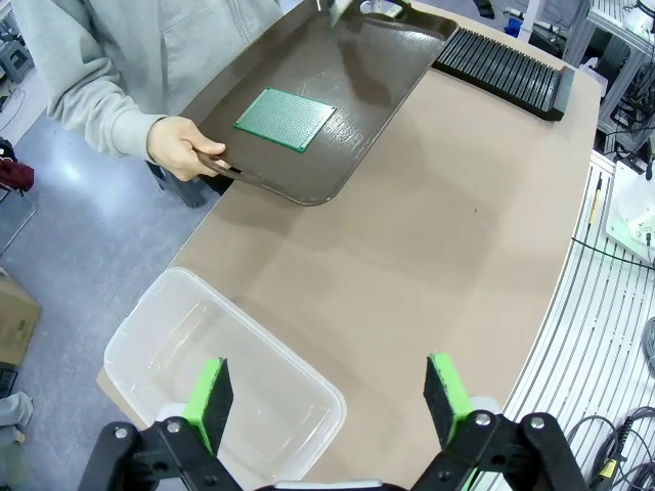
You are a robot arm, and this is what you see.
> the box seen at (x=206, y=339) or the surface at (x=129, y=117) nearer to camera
the surface at (x=129, y=117)
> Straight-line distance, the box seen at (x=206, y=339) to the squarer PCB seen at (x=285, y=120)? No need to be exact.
359 mm
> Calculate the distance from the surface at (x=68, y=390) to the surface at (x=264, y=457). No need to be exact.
1491 mm
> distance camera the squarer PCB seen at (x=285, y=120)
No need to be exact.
504 mm
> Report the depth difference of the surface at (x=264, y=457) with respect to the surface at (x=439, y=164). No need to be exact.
-158 mm
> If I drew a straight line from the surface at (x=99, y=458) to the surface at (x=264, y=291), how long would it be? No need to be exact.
513 mm
